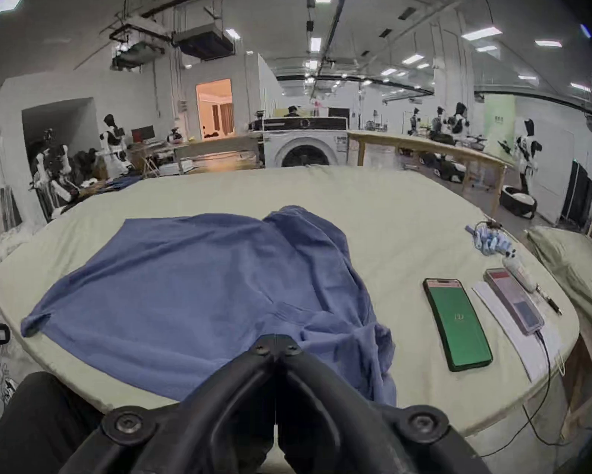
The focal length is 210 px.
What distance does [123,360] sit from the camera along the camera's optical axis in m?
0.168

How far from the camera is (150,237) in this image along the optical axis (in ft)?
1.384

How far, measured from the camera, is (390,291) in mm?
298

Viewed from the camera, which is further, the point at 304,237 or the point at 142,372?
the point at 304,237

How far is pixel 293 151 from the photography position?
1430 millimetres

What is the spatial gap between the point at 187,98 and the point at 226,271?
7.050 m

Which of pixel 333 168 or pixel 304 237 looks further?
pixel 333 168

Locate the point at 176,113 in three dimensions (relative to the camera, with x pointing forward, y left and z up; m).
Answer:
(4.731, 3.288, 3.569)

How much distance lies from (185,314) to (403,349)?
0.929ft

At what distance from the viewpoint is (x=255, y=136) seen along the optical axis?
1420mm

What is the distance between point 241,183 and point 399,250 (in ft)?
2.120

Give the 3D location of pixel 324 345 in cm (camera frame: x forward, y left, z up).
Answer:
(20.8, -3.3, -11.5)

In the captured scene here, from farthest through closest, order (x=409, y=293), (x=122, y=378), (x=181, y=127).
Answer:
1. (x=181, y=127)
2. (x=409, y=293)
3. (x=122, y=378)

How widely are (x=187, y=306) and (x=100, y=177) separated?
5265 millimetres

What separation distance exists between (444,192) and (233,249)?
86.8cm

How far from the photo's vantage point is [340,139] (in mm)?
1362

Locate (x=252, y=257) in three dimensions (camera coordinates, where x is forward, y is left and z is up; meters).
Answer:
(0.355, 0.074, -0.035)

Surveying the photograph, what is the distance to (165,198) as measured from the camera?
695 millimetres

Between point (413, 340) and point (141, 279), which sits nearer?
point (413, 340)

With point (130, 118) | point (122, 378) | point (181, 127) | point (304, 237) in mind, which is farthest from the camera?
point (181, 127)

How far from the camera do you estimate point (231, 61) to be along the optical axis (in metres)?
4.575

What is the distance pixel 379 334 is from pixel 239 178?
0.871m

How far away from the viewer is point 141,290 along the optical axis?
0.277 metres
